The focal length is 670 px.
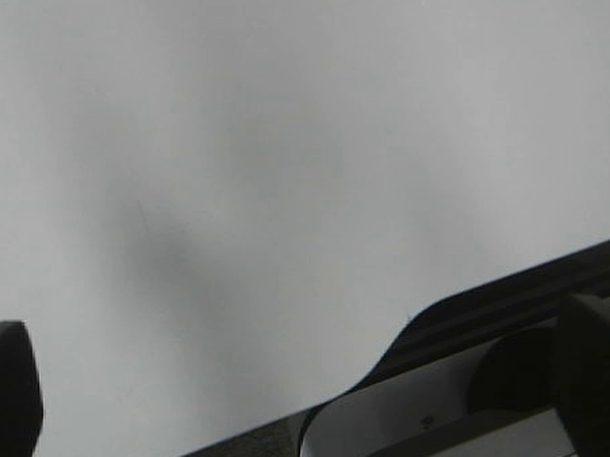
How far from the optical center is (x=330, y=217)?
0.977 ft

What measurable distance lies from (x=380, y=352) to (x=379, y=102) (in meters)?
0.11

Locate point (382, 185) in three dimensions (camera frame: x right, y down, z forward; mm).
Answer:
(35, -19, 300)

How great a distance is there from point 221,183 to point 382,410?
567 millimetres

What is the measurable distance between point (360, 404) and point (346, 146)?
552mm

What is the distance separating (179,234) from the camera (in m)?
0.29

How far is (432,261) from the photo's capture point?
0.997 ft

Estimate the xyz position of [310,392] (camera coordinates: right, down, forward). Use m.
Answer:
(0.002, 0.072, 0.299)

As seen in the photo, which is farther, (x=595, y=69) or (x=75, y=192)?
(x=595, y=69)

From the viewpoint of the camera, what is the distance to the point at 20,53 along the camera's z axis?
279mm

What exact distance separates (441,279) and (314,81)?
4.17 inches

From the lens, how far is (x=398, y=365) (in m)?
0.83

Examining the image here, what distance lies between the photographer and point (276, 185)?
29.4 cm

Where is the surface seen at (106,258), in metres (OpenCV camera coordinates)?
(-0.085, 0.013, 0.287)

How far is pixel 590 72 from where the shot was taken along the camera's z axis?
1.015 ft

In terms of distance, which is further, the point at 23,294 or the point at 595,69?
the point at 595,69

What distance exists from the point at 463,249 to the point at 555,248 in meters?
0.04

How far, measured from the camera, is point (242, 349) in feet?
0.97

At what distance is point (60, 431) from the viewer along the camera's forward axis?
287 millimetres

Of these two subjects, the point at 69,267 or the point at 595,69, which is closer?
the point at 69,267
